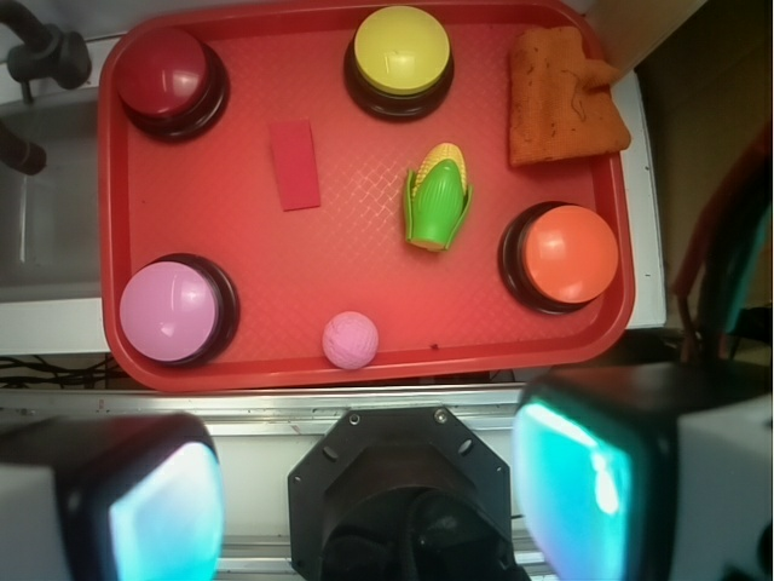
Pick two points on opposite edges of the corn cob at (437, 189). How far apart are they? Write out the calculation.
Physical size: about 7.6 cm
Endpoints: (437, 145), (437, 251)
Size in the image = 251 - 145 = 106 px
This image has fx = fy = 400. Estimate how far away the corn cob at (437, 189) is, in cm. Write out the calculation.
Distance = focal length * physical size / size in the image = 400 * 7.6 / 106 = 28.7 cm
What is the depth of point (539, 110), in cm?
28.8
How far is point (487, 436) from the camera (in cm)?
28.3
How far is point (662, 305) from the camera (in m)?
0.32
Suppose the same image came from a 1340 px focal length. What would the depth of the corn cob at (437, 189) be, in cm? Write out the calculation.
Distance = focal length * physical size / size in the image = 1340 * 7.6 / 106 = 96.1 cm
